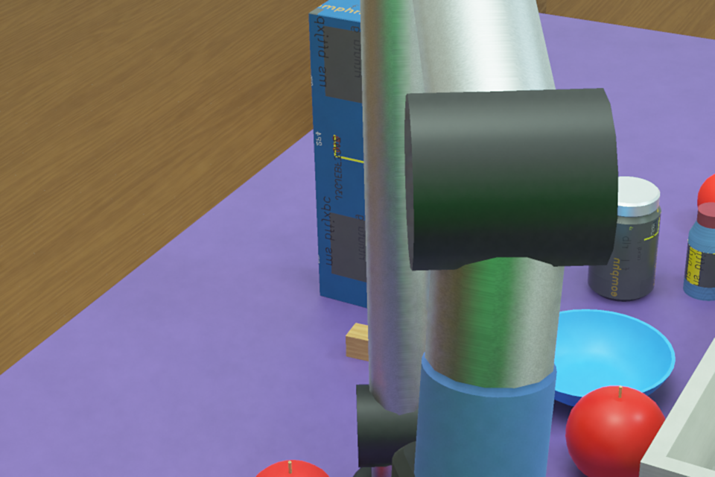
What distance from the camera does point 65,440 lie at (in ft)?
4.048

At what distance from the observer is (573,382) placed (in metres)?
1.286

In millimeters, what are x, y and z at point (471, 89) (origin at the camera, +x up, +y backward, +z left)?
(52, -503, -40)

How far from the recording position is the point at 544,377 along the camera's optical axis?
51.6cm

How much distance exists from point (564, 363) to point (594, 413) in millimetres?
179

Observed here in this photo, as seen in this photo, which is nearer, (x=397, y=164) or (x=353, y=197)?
(x=397, y=164)

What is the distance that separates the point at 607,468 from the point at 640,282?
31.1cm

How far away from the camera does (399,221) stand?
101.3 cm

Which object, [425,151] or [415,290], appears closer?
[425,151]

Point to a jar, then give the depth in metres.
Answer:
(631, 244), 1.374 metres

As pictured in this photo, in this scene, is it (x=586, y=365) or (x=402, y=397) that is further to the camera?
(x=586, y=365)

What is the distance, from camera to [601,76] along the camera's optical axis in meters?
1.908

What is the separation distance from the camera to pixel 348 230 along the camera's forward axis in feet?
4.519

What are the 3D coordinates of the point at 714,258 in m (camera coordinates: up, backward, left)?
(-0.019, -1.386, -0.346)

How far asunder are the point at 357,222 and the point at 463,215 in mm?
895

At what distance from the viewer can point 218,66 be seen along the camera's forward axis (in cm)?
359.0

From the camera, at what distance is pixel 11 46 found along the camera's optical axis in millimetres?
3741

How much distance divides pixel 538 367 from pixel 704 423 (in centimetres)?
63.7
